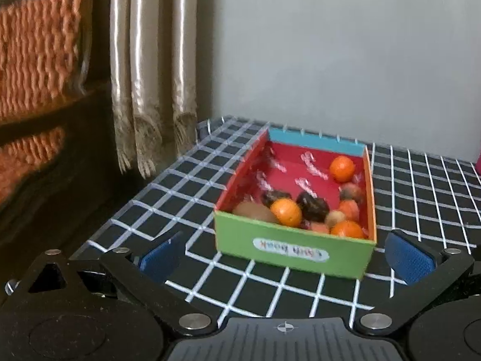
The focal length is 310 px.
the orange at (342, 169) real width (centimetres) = 4
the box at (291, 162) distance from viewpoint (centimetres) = 52
